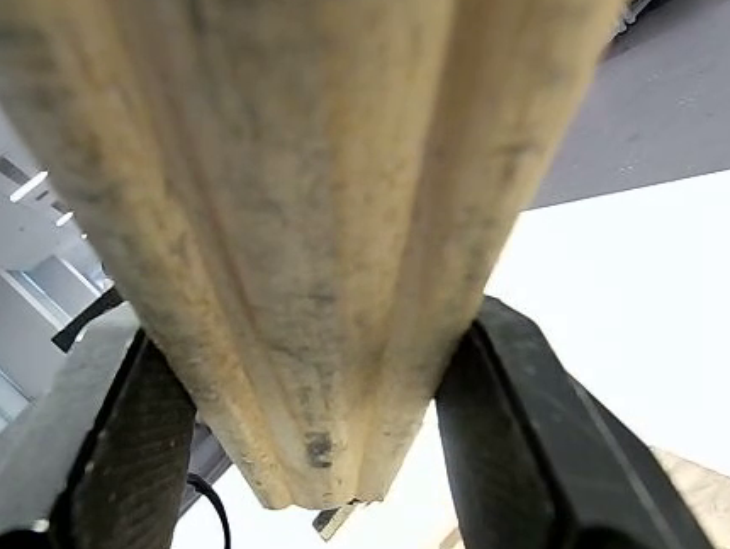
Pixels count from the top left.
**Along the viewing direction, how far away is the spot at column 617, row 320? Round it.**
about 42 centimetres

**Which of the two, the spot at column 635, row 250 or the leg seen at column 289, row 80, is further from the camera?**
the spot at column 635, row 250

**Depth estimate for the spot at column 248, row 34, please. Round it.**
about 4 centimetres

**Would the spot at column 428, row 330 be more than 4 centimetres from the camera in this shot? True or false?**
true

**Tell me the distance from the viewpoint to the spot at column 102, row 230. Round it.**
about 5 centimetres

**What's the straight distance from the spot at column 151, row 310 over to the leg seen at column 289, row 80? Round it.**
about 3 centimetres

